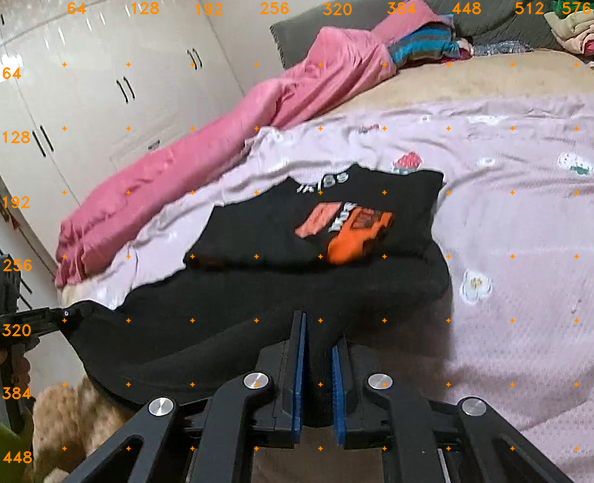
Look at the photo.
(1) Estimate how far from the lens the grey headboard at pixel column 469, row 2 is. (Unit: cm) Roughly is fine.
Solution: 122
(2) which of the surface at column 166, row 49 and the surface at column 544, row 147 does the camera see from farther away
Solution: surface at column 166, row 49
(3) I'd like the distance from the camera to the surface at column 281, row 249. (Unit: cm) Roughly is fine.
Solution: 38
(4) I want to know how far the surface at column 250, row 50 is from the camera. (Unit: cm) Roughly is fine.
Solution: 249
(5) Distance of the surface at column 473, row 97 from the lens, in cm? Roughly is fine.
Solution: 70
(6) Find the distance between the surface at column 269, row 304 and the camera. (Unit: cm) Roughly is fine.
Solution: 32
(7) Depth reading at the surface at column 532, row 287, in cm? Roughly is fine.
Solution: 20
